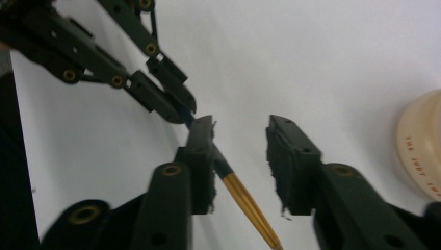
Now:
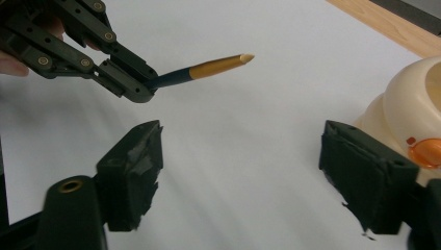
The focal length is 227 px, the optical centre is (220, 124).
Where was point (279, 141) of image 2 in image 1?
[324, 99]
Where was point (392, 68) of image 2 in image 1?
out of view
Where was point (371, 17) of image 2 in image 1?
out of view
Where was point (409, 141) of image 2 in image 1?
out of view
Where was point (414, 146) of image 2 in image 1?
out of view
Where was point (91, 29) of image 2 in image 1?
moved
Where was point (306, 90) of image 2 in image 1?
[370, 44]
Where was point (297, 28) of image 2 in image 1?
out of view
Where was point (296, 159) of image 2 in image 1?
[339, 125]
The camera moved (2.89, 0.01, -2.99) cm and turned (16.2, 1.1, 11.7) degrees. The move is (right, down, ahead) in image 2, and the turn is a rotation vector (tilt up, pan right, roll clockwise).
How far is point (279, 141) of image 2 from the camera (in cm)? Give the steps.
Same point in image 1: (324, 99)
Lens distortion: small
Without the rotation = (324, 99) rotated by (-16.2, -1.1, -11.7) degrees = (318, 143)
Parallax in x = 318 - 279 = 39 px
Pixels from centre = 318 - 220 = 98 px
Depth = (focal length * move right - pixels from centre * move ahead) / parallax = (227 * 2.89 - 98 * (-2.99)) / 39 = (656.03 - (-293.02)) / 39 = 949.05 / 39 = 24.3 cm
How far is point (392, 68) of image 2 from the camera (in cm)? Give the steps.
Same point in image 1: out of view, so can't triangulate
Estimated depth: about 29.3 cm
